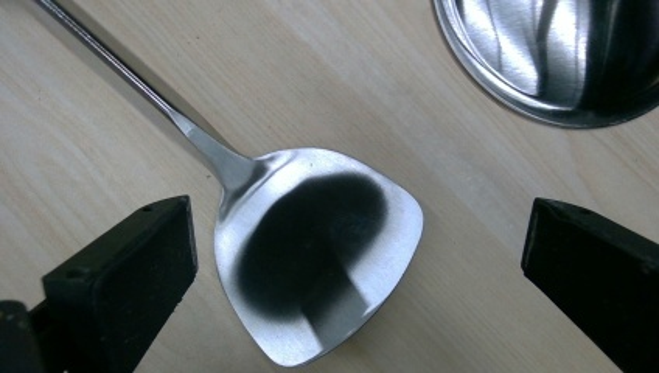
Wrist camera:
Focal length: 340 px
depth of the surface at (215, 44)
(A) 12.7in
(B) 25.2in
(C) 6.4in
C
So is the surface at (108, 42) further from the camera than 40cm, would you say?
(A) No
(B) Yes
A
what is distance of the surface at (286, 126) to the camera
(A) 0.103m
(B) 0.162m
B
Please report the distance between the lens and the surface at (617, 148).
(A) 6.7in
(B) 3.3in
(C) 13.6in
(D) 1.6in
A
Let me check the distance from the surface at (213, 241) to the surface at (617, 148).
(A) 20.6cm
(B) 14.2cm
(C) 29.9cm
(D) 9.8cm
A
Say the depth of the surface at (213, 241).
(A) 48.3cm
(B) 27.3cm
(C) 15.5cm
C
